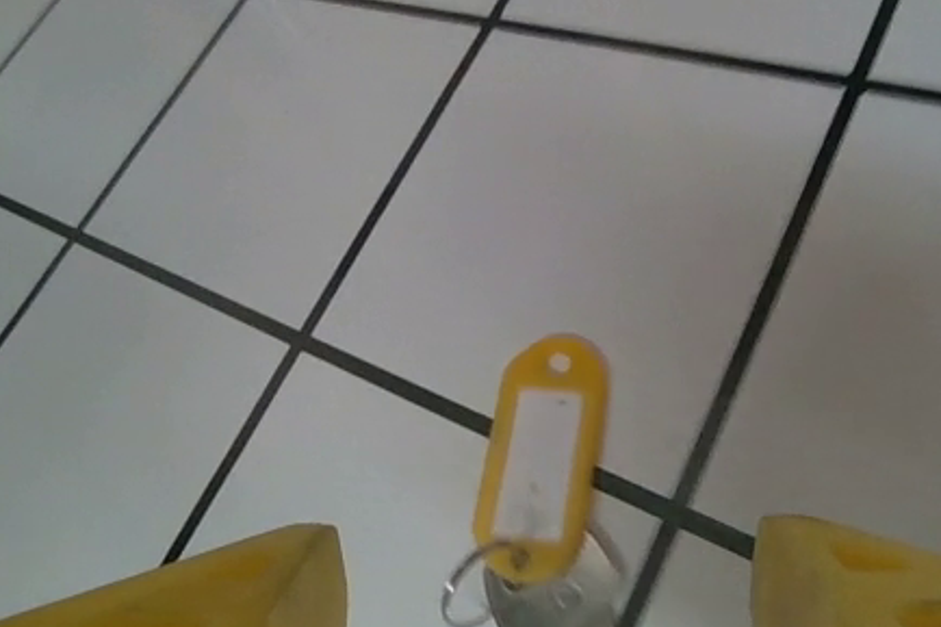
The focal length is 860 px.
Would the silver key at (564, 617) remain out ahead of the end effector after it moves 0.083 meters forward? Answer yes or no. no
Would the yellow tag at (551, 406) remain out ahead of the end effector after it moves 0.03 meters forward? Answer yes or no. yes
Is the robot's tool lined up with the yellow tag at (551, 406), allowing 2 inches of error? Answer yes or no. yes
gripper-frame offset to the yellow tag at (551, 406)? right: 0.002 meters, down: 0.035 meters and forward: 0.074 meters
